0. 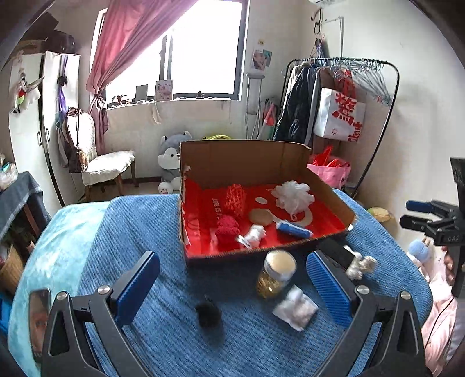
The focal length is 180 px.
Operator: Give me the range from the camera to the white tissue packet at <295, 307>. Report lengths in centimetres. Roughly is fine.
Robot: 22 centimeters
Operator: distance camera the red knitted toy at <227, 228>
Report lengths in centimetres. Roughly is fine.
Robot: 32 centimeters
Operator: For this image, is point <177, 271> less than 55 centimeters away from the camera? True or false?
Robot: true
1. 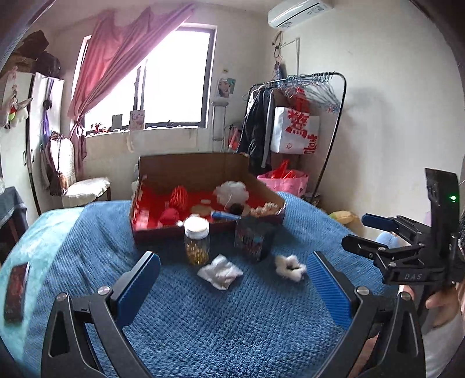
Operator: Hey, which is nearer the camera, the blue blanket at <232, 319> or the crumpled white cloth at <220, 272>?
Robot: the blue blanket
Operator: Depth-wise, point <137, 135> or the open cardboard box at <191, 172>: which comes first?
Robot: the open cardboard box at <191, 172>
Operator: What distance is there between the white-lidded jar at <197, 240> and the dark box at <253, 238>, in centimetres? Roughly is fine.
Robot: 10 centimeters
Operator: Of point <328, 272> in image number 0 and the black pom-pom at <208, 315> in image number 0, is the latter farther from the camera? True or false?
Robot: true
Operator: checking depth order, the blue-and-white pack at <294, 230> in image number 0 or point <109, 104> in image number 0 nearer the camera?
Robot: the blue-and-white pack at <294, 230> in image number 0
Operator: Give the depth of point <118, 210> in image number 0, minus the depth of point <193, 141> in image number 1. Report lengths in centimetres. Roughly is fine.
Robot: -154 centimeters
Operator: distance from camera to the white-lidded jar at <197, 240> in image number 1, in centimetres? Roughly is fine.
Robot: 28 centimeters
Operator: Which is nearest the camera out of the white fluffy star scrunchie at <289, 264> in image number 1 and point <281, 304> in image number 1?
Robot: point <281, 304> in image number 1
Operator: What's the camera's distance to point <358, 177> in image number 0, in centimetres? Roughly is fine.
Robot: 103 centimeters
